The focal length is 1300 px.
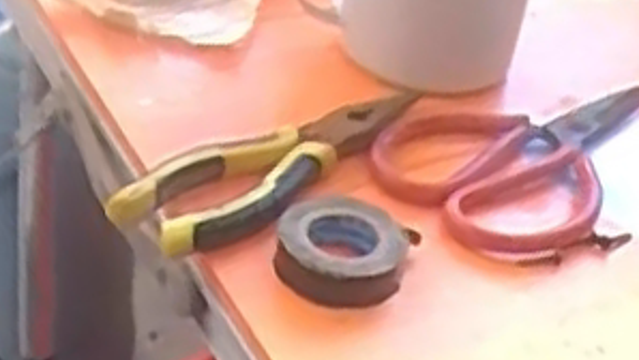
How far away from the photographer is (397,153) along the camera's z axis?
633mm

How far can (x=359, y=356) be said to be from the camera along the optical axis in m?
0.519

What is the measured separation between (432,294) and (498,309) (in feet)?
0.093

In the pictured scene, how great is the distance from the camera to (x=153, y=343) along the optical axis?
1.270 meters

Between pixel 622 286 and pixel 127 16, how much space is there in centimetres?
29.5

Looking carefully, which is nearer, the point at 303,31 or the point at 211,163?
the point at 211,163

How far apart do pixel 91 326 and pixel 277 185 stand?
0.532m

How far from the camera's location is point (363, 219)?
22.16 inches

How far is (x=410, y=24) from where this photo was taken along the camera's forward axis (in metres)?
0.656

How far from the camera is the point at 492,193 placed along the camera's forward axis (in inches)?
24.28

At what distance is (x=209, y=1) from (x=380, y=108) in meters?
0.136

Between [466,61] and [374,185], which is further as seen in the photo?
[466,61]

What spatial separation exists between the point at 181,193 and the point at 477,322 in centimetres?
14.4

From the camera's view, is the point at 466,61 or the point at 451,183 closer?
the point at 451,183

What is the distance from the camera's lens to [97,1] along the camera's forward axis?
2.367 feet

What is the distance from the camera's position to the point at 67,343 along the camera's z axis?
1077 millimetres

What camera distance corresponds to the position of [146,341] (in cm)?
126.7

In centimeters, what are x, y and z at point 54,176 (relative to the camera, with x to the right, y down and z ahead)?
(-19.4, -0.2, 94.5)

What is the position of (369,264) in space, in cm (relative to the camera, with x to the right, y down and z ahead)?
(2.1, 3.5, 53.7)

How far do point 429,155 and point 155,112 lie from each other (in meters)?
0.140

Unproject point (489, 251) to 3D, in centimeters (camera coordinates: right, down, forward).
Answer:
(7.5, 3.2, 58.1)
